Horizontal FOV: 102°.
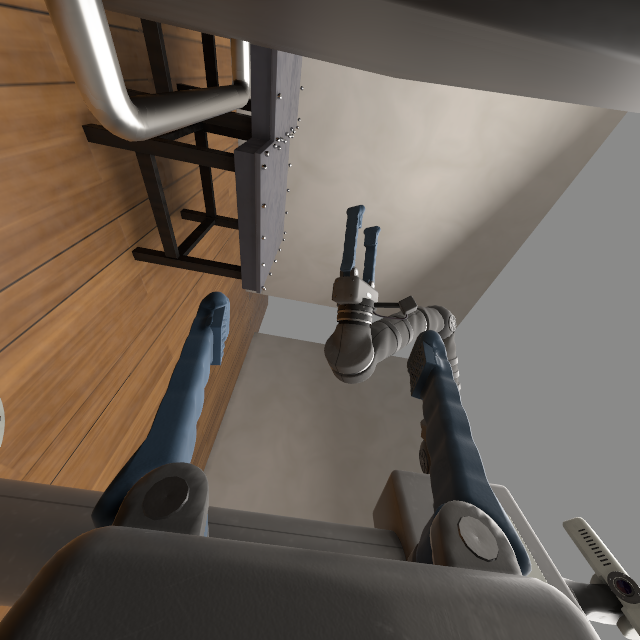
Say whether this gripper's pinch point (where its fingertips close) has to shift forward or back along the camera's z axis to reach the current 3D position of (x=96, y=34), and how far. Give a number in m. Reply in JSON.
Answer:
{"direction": "back", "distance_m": 0.089}

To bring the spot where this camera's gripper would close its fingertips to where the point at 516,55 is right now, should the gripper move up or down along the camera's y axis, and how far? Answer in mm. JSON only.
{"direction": "up", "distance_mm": 30}

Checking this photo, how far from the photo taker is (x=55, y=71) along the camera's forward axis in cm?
69.5

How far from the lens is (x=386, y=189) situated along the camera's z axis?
2.21 metres

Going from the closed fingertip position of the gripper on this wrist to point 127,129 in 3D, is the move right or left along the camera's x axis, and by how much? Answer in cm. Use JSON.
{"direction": "left", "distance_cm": 8.4}

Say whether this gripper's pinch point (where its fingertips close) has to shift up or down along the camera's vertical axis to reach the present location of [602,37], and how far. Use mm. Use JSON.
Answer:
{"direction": "up", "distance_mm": 24}

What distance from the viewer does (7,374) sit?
0.71 metres

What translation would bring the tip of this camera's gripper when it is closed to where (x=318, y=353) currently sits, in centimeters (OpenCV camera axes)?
(-2.6, 52.7, 390.7)

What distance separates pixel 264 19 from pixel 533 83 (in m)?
0.04

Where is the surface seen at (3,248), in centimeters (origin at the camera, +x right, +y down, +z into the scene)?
(-80.4, -18.2, 65.0)

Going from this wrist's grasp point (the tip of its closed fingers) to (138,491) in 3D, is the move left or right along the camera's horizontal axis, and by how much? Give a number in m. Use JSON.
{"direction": "left", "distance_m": 0.044}

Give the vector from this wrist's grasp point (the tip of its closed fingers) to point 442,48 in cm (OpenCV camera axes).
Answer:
(1.1, -3.6, -15.0)

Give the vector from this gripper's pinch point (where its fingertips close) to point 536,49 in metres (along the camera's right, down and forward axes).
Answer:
(0.013, -0.027, -0.159)

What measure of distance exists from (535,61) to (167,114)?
0.538 ft

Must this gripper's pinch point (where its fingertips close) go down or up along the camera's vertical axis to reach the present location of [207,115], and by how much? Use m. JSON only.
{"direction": "up", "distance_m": 0.143}

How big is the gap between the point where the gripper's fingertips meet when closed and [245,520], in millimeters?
471

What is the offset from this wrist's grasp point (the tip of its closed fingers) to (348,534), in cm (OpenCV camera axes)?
(5.0, 38.5, 29.2)

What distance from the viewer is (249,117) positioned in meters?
0.90

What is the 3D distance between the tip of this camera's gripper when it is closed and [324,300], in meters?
2.97
